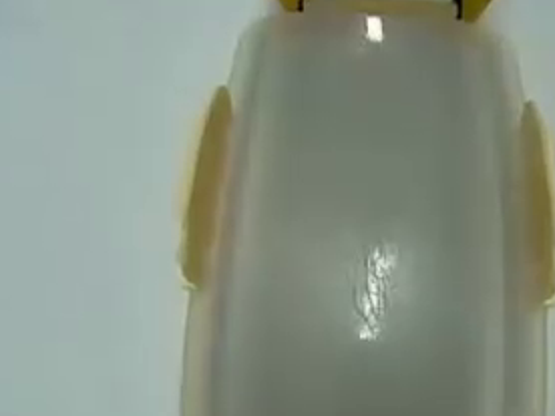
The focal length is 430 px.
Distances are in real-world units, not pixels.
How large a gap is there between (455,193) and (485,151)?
0.02 m

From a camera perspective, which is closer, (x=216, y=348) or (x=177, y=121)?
(x=216, y=348)

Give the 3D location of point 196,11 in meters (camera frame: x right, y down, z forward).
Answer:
(-0.043, -0.098, 0.193)

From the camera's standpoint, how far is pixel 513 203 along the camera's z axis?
0.12 m

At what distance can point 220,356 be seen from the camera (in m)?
0.12

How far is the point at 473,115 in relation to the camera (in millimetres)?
137

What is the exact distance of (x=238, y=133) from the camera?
144 millimetres

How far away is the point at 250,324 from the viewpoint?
0.12m

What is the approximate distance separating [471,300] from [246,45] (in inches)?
5.13

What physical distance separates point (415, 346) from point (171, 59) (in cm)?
15.5

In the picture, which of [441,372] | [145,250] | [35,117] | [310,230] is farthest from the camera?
[35,117]

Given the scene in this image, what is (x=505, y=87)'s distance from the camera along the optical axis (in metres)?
0.14

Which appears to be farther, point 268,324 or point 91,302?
point 91,302

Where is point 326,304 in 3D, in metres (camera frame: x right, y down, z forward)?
(0.014, 0.027, 0.117)

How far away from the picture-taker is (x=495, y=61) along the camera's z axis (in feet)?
0.48

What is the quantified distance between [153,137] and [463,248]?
0.12 metres

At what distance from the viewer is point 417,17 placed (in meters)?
0.16

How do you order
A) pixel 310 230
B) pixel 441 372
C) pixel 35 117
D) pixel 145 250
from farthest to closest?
pixel 35 117 > pixel 145 250 > pixel 310 230 > pixel 441 372

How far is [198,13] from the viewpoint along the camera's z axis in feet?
0.63

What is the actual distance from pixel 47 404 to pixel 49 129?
0.399 feet

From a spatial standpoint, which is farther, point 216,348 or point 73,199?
point 73,199

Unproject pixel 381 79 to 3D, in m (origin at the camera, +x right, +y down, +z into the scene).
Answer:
(0.035, -0.048, 0.148)

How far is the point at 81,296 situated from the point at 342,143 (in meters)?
0.11
